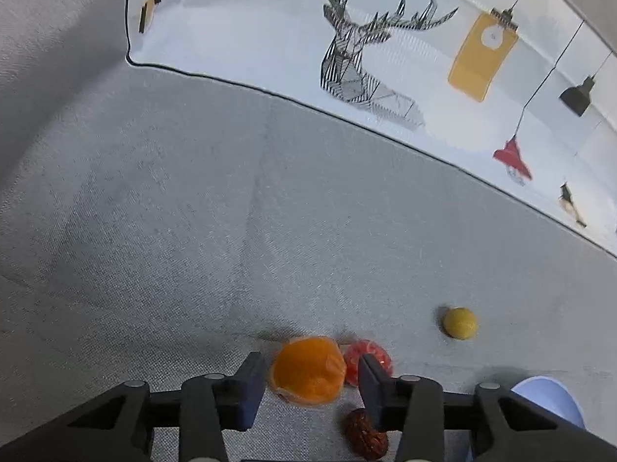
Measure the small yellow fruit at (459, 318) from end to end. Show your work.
Actual size ≈ 2.6 cm
Opposite edges: (459, 307), (459, 340)
Size in pixels = 340 − 307 = 33 px
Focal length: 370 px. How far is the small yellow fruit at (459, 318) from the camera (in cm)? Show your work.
Depth = focal length × actual size ÷ size in pixels = 370 × 2.6 ÷ 33 = 29.2 cm
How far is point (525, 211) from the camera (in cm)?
39.3
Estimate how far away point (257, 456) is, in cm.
18.3
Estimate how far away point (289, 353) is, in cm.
18.7
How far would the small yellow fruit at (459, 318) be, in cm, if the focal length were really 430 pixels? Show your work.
Depth = focal length × actual size ÷ size in pixels = 430 × 2.6 ÷ 33 = 33.9 cm
